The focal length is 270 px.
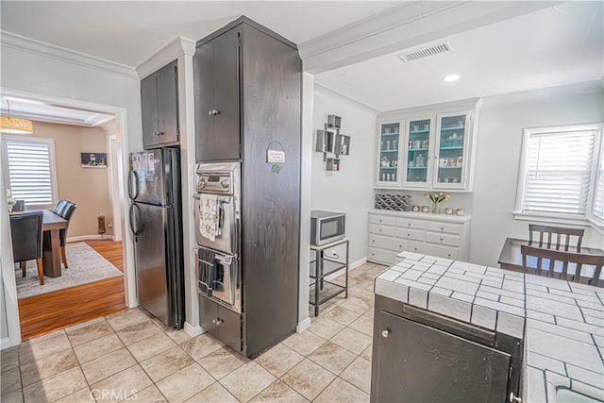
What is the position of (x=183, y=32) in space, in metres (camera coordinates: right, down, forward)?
(-0.92, -1.31, 2.07)

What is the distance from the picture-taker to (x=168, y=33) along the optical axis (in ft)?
6.84

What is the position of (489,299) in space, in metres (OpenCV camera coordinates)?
(0.74, 0.39, 1.06)

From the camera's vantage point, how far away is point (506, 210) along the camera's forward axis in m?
3.66

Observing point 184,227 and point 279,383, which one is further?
point 184,227

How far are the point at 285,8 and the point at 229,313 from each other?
223cm

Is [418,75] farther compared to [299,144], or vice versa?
[418,75]

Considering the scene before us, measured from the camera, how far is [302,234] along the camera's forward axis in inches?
97.5

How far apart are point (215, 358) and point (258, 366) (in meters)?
0.36

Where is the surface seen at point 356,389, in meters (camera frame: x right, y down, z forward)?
(0.37, 1.30, 1.85)

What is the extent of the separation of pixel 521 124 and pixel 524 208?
1100 millimetres

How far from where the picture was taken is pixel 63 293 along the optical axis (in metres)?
3.23

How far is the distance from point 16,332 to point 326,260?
2.93m

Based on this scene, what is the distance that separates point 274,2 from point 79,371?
2.89 m

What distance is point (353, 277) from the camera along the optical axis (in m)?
3.87

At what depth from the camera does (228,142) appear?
202 centimetres

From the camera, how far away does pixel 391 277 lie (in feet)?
4.11

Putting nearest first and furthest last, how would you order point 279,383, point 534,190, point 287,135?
point 279,383
point 287,135
point 534,190

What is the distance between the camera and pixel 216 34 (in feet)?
6.66

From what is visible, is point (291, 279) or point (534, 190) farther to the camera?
point (534, 190)

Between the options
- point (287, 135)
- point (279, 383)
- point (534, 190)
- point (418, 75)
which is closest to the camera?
point (279, 383)

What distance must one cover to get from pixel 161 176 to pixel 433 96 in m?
3.44

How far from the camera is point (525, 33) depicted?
79.0 inches
